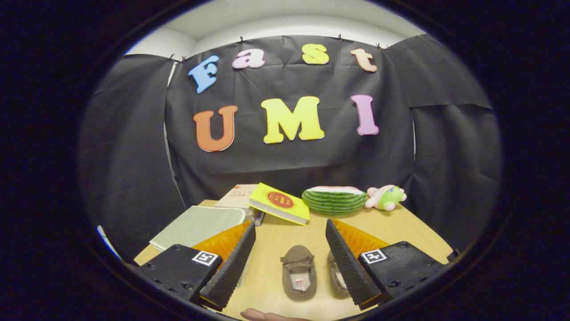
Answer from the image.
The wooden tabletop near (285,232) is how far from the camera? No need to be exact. 52 centimeters
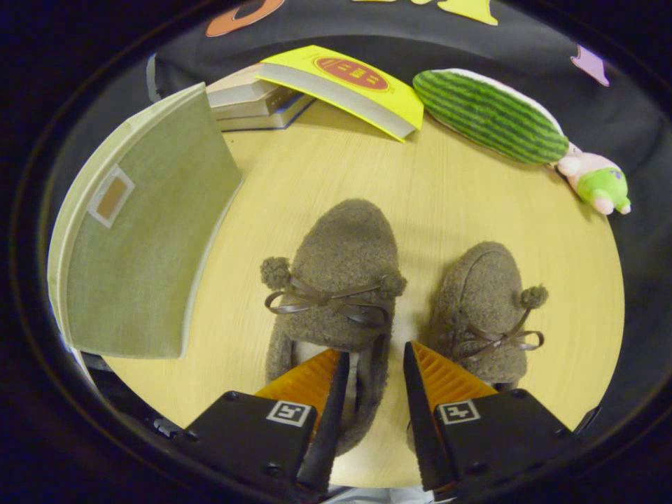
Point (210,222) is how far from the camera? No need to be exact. 23 centimeters
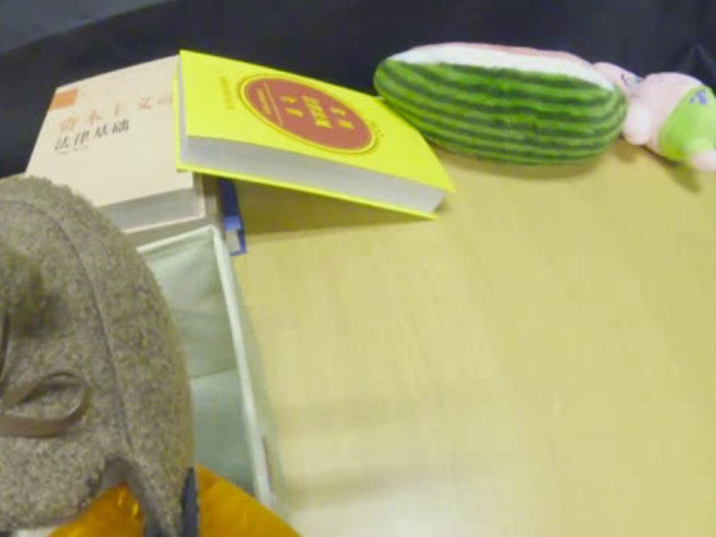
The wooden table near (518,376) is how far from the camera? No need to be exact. 39 centimeters
